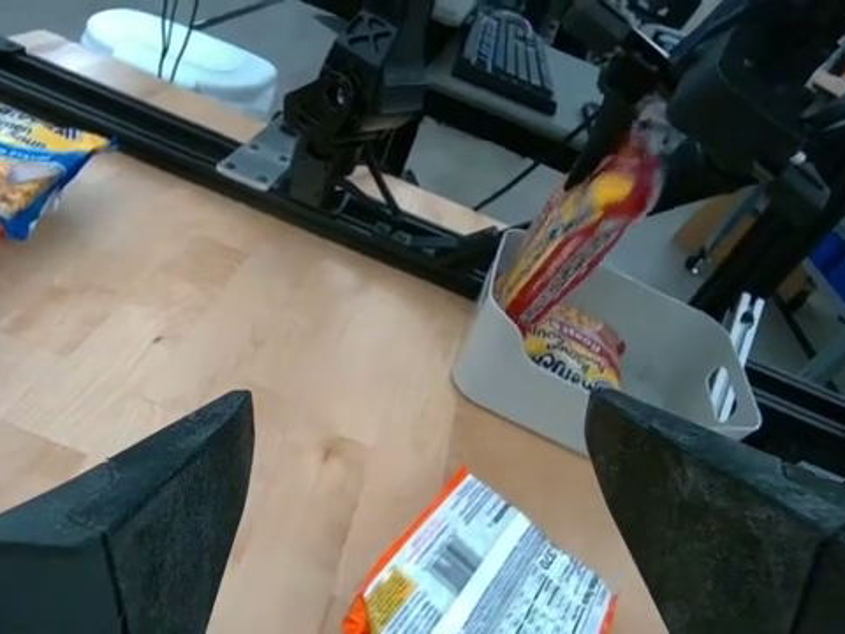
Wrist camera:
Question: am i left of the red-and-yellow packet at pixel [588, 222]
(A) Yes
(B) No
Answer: A

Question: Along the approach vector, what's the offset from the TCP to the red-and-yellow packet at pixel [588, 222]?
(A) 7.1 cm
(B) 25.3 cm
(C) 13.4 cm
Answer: B

